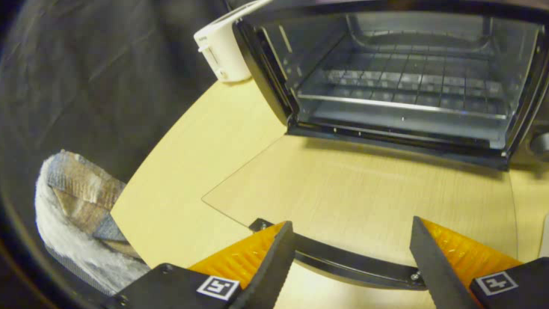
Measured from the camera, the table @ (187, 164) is 0.438 m away.
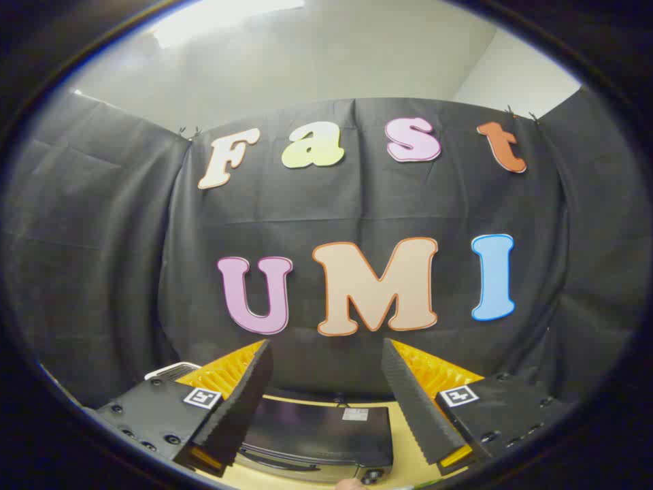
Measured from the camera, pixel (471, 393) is 0.054 m away.
